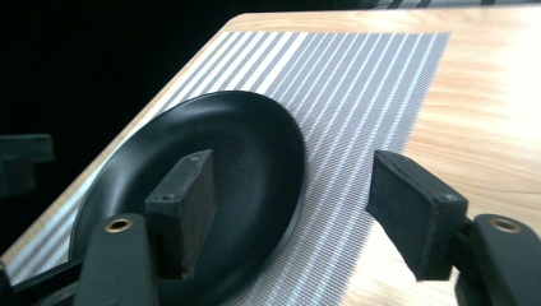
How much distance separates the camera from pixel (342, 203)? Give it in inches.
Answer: 7.6
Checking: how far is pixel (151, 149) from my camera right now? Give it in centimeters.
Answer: 28.2
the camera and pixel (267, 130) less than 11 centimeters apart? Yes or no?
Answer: No.
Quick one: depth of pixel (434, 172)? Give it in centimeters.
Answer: 18.5
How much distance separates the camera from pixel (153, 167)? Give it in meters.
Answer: 0.275
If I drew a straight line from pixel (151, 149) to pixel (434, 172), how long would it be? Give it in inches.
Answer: 9.9
